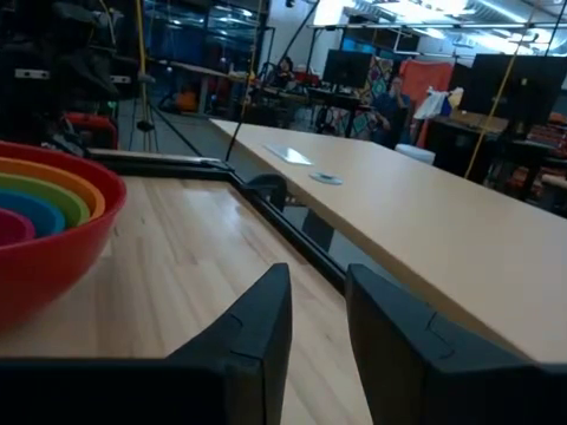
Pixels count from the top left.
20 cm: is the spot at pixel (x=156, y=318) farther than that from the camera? Yes
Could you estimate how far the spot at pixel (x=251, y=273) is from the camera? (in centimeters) 47.2 cm
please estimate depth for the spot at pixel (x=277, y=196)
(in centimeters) 75.2 cm
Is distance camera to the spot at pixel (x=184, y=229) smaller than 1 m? Yes
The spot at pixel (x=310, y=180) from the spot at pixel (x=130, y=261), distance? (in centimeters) 46.3 cm
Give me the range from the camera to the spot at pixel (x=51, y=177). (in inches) 15.3 in
